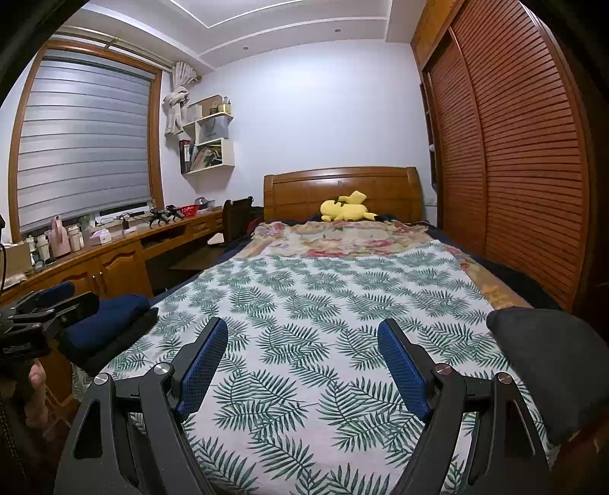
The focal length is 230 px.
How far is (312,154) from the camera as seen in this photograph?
1978 millimetres

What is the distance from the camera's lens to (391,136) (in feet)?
5.94

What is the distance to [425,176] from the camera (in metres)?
1.85

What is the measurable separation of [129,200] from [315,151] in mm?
1604

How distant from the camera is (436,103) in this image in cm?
135.4

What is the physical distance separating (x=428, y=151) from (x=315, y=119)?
1.05 metres

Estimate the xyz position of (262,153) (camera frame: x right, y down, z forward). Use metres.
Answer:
(-0.403, -0.941, 2.032)

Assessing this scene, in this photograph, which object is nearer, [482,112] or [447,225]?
[482,112]

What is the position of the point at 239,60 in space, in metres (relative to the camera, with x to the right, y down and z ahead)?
(-0.666, -1.973, 1.738)

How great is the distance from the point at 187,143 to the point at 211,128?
0.928 feet

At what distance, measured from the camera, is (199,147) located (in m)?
1.90

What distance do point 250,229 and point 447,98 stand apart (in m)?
1.79

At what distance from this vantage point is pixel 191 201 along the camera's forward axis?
2.17 metres

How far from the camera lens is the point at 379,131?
5.958ft

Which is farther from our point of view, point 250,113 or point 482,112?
point 250,113

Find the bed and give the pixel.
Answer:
[506,297]

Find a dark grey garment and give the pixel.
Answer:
[552,361]

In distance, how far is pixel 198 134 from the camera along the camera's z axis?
1846 millimetres

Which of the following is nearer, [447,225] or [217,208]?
[447,225]
